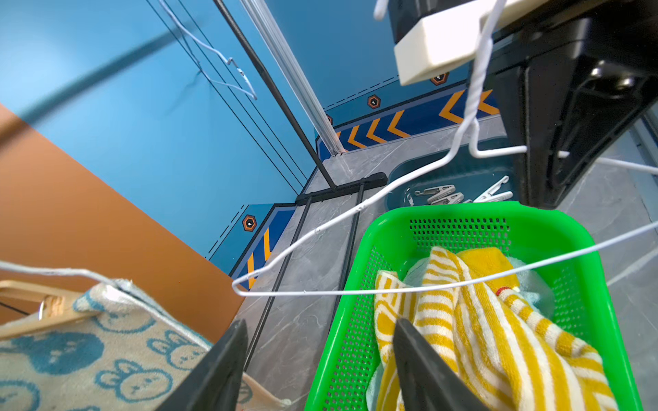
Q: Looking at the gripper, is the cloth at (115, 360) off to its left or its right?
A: left
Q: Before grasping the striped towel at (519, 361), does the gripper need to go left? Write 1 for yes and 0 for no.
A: 0
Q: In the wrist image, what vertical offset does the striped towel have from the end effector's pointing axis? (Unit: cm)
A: down 9.4
